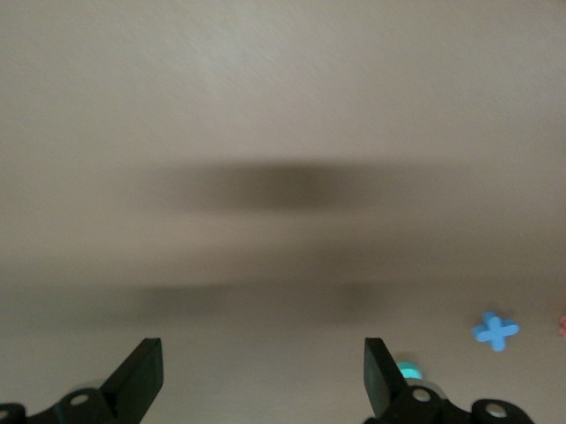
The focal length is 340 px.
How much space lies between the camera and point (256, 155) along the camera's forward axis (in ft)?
0.683

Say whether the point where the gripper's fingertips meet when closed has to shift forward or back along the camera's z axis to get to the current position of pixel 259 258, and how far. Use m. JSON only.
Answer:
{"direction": "forward", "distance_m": 0.063}

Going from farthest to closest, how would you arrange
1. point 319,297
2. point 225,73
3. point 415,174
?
point 319,297
point 415,174
point 225,73

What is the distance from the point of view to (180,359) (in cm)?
24.6

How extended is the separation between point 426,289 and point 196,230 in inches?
6.40

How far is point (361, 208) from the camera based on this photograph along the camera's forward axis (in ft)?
0.723

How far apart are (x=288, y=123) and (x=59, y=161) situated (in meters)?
0.139

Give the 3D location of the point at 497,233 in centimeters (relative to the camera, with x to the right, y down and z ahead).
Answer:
(14.3, 1.2, 23.0)

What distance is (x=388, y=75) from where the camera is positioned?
0.198 meters

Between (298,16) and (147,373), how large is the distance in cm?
19.1

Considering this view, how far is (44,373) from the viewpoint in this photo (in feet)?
0.802

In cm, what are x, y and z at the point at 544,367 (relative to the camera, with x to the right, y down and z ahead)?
(20.0, 11.7, 26.3)

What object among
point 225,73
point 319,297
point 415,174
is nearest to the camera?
point 225,73

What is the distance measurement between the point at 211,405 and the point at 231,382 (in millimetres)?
26

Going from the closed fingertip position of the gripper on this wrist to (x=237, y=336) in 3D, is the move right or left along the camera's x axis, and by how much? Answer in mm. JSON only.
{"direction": "left", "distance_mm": 24}

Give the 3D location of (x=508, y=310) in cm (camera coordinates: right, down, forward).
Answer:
(16.3, 6.9, 24.8)

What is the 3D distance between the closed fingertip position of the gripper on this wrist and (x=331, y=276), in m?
0.083

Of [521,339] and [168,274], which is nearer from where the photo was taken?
[168,274]

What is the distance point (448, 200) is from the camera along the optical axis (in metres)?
0.221

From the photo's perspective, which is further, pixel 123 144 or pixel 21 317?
pixel 21 317

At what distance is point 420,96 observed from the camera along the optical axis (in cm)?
20.2

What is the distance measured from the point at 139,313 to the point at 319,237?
0.441 ft

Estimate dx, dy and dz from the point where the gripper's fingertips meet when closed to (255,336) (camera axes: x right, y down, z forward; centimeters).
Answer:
(-1.1, 2.4, 8.0)

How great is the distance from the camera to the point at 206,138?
0.669ft

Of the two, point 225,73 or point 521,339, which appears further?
point 521,339

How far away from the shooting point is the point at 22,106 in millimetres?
195

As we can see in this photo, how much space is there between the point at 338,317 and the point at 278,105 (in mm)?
149
